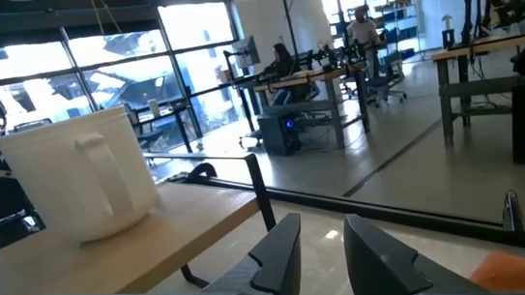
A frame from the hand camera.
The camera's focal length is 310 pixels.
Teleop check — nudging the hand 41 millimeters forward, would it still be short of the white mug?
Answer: Yep.
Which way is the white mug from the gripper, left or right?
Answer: Left.
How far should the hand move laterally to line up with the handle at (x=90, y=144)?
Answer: Left 141 millimeters.
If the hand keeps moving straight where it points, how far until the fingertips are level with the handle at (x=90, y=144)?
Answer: 91 millimeters.
